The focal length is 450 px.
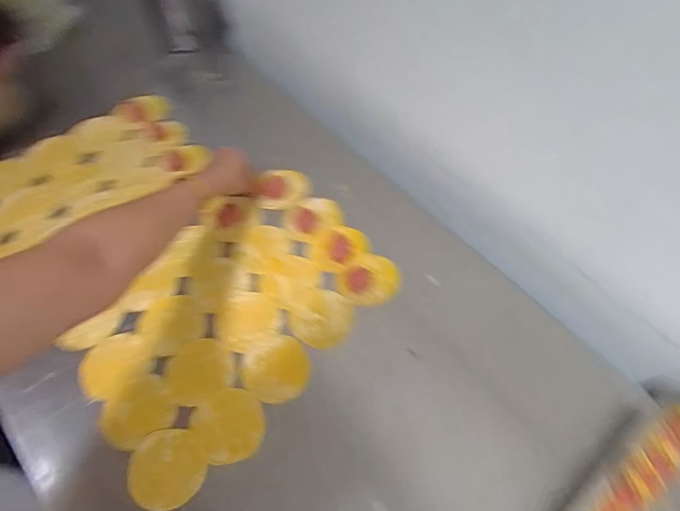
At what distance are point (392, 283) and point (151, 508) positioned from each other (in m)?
0.39

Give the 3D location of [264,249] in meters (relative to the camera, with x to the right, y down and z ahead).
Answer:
(-0.112, -0.010, 0.662)

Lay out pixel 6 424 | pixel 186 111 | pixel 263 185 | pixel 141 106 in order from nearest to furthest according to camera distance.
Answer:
pixel 6 424
pixel 263 185
pixel 141 106
pixel 186 111

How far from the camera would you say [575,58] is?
52.8 centimetres

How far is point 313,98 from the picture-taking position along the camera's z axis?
1000 millimetres

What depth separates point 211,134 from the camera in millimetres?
1029

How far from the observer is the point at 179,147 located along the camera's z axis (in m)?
0.77

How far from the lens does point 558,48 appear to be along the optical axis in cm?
53.7

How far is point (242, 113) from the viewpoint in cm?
97.8

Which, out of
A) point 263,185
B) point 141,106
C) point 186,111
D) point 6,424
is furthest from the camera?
point 186,111

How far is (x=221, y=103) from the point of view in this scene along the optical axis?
3.155 feet

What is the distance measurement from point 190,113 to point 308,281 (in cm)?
57.5

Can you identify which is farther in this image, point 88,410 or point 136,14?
point 136,14

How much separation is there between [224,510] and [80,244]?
0.32 meters

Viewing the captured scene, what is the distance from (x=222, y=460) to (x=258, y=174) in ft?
1.35

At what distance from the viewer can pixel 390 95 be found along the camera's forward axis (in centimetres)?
105.4

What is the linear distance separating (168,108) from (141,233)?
492mm

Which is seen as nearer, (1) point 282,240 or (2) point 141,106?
(1) point 282,240

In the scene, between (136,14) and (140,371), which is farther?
(136,14)

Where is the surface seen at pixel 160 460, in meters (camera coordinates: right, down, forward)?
(-0.204, 0.231, 0.507)

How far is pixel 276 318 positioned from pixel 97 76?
2.293 feet

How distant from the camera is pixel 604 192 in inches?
23.87

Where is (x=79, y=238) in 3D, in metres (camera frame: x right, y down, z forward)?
(-0.220, -0.014, 0.378)
